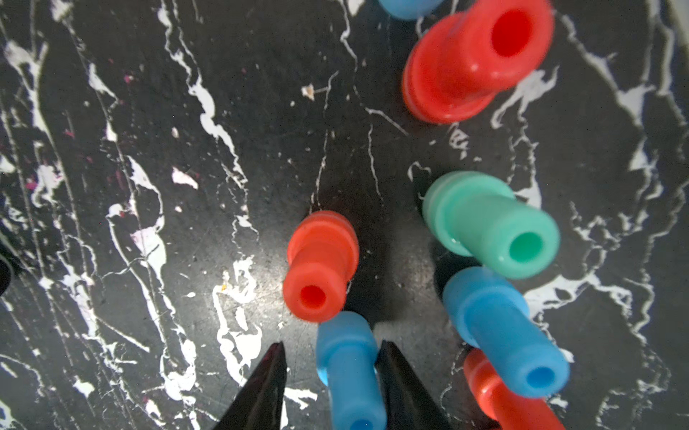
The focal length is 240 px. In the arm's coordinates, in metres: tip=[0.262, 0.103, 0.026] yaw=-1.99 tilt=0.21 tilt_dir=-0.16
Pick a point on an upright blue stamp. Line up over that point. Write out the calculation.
Upright blue stamp: pixel (348, 372)
Where the gripper would land: (336, 355)
Offset right in the image ≈ 0.005 m
Offset up in the image ≈ 0.007 m (measured parallel to the ground, though from here the point appears below the landing spot)
Image right, in the arm's axes = (cos(yaw), sin(yaw)) = (cos(-1.99), sin(-1.99)) = (-0.407, -0.913)
Image up, in the arm's axes = (-sin(yaw), cos(yaw)) = (0.913, -0.407)
Move = offset right · image right + offset up · image up = 0.005 · (-0.407, -0.913) + 0.007 · (0.913, -0.407) = (0.004, -0.007) m
Target = tip + move = (0.262, 0.103) + (0.004, -0.007) = (0.266, 0.096) m
Distance to move = √(0.004² + (-0.007)²) = 0.008 m
Lined up already (within 0.02 m)? 0.008 < 0.02, so yes
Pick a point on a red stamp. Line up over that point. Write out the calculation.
Red stamp: pixel (320, 267)
Where the gripper would land: (336, 355)
Offset right in the image ≈ -0.003 m
Offset up in the image ≈ 0.044 m
Image right, in the arm's axes = (cos(yaw), sin(yaw)) = (cos(-1.99), sin(-1.99)) = (-0.407, -0.913)
Image up, in the arm's axes = (-sin(yaw), cos(yaw)) = (0.913, -0.407)
Move = offset right · image right + offset up · image up = -0.003 · (-0.407, -0.913) + 0.044 · (0.913, -0.407) = (0.041, -0.015) m
Target = tip + move = (0.262, 0.103) + (0.041, -0.015) = (0.303, 0.088) m
Distance to move = √(0.041² + (-0.015)²) = 0.044 m
Lined up already (within 0.02 m)? 0.044 ≥ 0.02, so no
